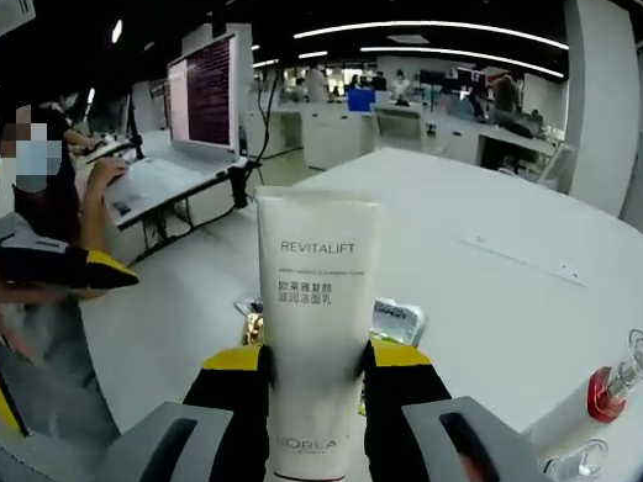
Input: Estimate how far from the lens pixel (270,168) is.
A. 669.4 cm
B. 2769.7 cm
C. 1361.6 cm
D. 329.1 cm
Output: D. 329.1 cm
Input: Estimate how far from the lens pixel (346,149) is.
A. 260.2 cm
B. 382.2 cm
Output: A. 260.2 cm
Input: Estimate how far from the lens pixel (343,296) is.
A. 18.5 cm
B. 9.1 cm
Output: B. 9.1 cm
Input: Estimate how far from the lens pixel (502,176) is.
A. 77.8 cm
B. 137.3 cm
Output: A. 77.8 cm
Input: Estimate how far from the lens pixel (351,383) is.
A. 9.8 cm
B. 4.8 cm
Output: A. 9.8 cm
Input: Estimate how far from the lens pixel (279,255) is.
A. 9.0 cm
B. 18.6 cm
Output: A. 9.0 cm
